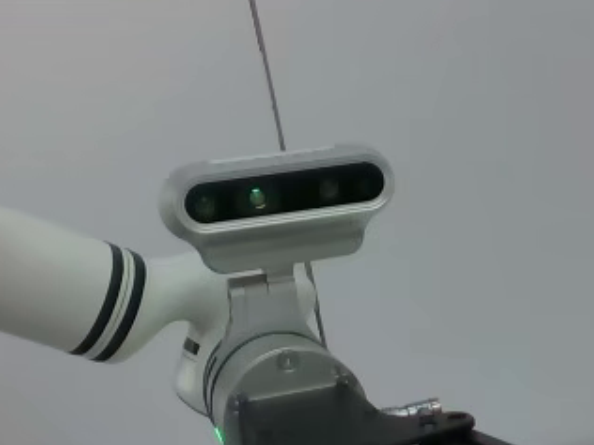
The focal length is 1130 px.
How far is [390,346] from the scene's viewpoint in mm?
914

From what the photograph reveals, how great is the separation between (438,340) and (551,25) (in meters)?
0.269

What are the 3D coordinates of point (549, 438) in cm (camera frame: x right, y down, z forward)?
(21.0, 18.0, 93.0)

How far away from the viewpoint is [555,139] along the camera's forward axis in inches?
35.90

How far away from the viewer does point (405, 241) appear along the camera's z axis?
910mm

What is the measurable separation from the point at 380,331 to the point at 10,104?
13.23 inches

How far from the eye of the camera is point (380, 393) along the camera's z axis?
3.007 ft

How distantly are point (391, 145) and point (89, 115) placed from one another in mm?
236

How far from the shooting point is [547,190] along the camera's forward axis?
91.4cm

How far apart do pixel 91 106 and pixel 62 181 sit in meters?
0.062

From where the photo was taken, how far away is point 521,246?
916mm

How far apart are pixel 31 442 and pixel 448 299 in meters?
0.347

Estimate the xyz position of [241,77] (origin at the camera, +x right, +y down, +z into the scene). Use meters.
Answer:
(-0.043, -0.113, 0.897)

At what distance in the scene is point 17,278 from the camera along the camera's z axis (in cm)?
50.8

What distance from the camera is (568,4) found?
906 millimetres

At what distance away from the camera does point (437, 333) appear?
3.007 ft

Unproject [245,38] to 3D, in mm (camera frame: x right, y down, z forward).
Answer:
(-40, -143, 895)

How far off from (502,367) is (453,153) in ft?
0.593
